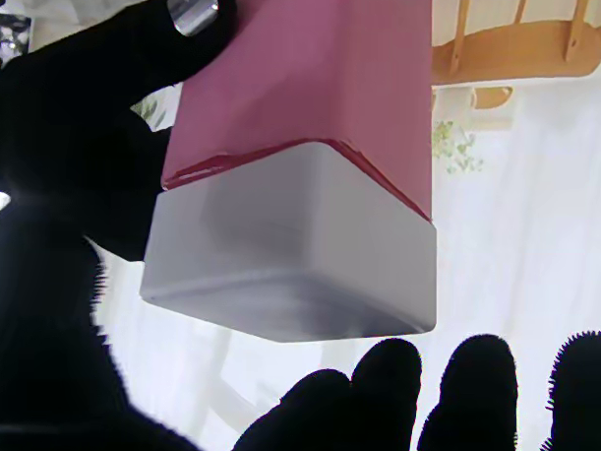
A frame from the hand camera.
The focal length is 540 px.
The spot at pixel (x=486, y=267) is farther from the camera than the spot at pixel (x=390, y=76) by 34.1 centimeters.
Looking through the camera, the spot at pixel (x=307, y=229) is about 11.5 centimeters away.
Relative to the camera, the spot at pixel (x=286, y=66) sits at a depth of 13.3 centimeters.
